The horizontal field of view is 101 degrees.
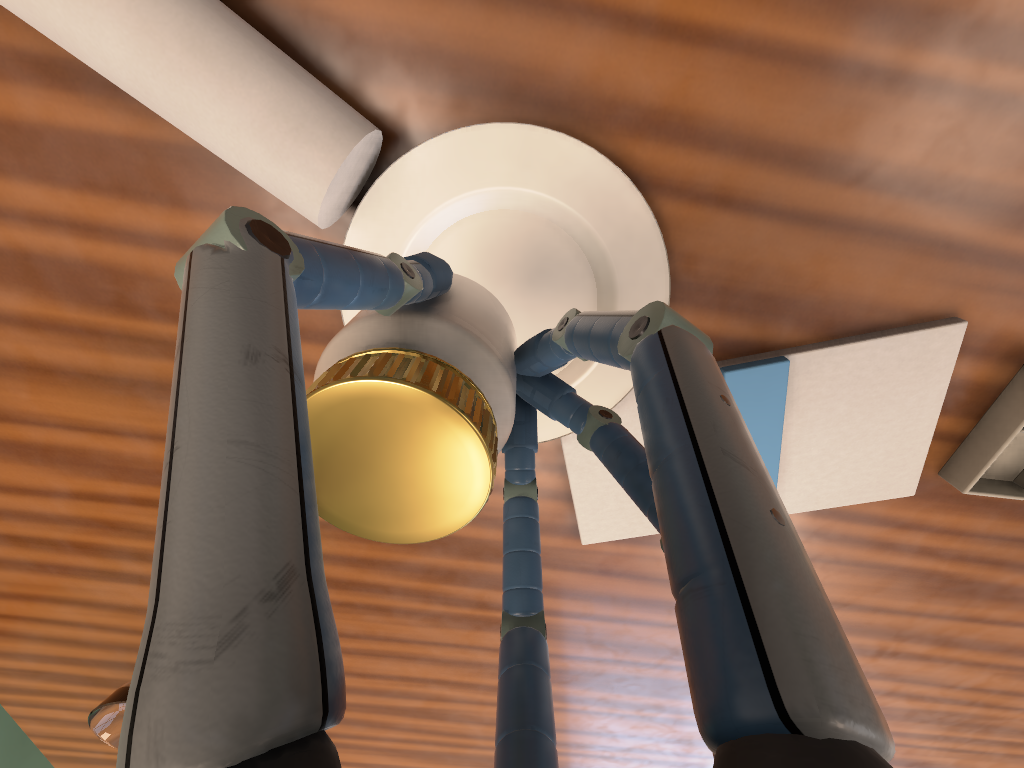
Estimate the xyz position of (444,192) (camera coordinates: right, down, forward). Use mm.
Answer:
(-44, -124, 274)

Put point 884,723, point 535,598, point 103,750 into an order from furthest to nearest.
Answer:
point 103,750
point 535,598
point 884,723

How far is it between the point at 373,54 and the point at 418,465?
0.265 m

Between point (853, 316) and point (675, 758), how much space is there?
75.4 centimetres

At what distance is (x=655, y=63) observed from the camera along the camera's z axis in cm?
25.4

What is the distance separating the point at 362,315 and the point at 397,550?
1.266 feet

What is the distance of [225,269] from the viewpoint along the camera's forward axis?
6.0 centimetres

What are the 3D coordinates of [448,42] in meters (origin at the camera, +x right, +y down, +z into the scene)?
(-0.038, -0.202, 0.249)

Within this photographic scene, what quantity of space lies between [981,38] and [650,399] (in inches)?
14.64

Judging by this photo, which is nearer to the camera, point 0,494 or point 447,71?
point 447,71

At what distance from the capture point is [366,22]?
0.804 feet

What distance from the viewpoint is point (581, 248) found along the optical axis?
29.9cm

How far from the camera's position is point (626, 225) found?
0.282 m

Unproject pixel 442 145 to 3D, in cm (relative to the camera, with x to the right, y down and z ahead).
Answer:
(-4.3, -14.7, 25.9)

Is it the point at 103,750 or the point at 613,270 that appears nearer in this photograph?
the point at 613,270

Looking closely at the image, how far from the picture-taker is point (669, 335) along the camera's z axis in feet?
0.256

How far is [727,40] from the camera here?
249mm

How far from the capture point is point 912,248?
12.00 inches

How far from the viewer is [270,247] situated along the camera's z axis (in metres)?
0.067

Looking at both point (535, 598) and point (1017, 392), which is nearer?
point (535, 598)

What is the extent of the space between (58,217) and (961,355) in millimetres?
694

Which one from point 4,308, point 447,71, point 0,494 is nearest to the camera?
point 447,71

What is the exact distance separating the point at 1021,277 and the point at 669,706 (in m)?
0.639
